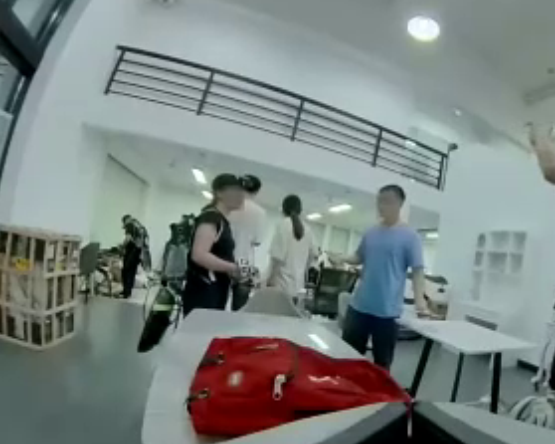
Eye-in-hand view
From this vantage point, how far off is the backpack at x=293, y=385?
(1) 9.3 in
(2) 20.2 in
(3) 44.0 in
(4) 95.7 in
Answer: (2) 20.2 in
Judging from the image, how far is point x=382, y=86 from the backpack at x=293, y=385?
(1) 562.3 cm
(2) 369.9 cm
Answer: (1) 562.3 cm
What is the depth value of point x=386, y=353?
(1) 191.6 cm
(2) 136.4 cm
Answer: (1) 191.6 cm
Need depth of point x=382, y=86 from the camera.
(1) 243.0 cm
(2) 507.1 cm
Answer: (2) 507.1 cm
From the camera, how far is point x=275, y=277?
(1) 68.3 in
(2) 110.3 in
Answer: (2) 110.3 in
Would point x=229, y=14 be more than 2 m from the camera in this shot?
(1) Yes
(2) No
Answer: (1) Yes
